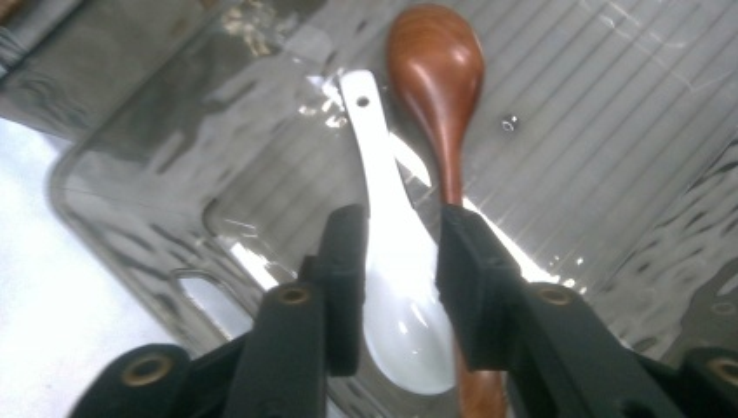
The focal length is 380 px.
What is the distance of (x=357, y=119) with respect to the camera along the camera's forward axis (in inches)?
6.18

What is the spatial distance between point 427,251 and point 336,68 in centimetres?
9.2

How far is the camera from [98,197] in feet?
0.356

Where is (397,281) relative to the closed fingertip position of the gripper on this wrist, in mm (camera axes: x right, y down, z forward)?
(2, 18, 28)

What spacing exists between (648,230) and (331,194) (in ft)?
0.450

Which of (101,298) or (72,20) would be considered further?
(101,298)

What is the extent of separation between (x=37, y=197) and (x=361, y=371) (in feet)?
0.566

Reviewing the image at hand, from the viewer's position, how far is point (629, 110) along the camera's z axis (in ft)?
0.547

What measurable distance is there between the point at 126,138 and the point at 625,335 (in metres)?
0.192

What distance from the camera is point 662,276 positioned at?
0.495 ft

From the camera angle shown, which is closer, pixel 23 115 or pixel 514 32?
pixel 23 115

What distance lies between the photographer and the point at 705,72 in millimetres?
167

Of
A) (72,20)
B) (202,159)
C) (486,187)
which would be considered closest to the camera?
(72,20)

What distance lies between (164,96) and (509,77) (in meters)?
0.141

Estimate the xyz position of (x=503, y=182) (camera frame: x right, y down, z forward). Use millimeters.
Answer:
(60, -13, 166)

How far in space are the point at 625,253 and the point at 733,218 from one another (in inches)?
1.46

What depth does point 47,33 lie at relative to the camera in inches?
4.02

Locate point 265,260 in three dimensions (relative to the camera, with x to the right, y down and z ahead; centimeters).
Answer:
(-4.5, 2.2, 16.7)

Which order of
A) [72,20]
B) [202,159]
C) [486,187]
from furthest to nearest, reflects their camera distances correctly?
[486,187], [202,159], [72,20]

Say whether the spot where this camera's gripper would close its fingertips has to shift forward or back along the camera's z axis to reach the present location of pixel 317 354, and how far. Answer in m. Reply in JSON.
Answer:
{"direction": "back", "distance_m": 0.058}

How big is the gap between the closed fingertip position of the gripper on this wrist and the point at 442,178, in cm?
5.1

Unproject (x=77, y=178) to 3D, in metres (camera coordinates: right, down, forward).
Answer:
(-0.078, -0.009, 0.100)

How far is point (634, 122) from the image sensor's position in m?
0.166

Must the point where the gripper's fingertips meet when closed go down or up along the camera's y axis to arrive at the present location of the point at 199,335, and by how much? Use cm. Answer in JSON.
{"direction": "down", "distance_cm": 2.4}

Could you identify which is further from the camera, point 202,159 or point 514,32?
point 514,32

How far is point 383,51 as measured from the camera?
174 millimetres

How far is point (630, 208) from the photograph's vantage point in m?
0.162
